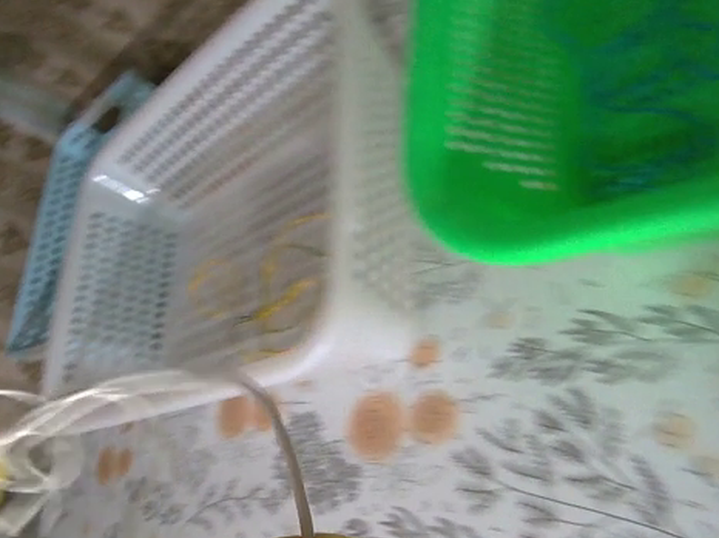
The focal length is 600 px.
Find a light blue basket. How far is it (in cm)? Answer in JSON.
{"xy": [82, 139], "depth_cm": 74.3}
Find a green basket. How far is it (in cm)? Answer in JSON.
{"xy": [599, 108], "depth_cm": 29.7}
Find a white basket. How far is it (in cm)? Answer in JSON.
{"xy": [270, 131], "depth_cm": 47.5}
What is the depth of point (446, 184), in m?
0.249
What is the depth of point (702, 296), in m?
0.247
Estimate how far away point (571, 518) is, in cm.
26.3
